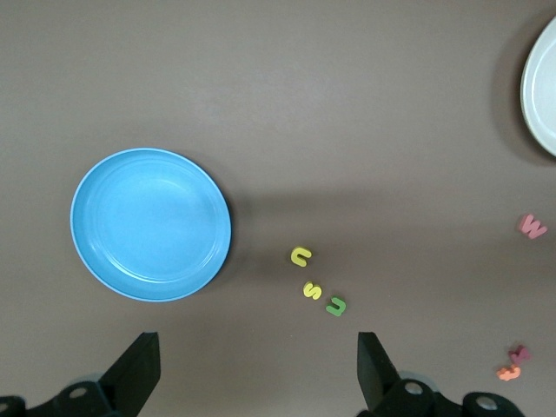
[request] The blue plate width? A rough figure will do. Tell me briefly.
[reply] The blue plate measures 8 inches across.
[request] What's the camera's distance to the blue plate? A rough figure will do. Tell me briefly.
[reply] Looking through the camera, the blue plate is about 17 inches away.
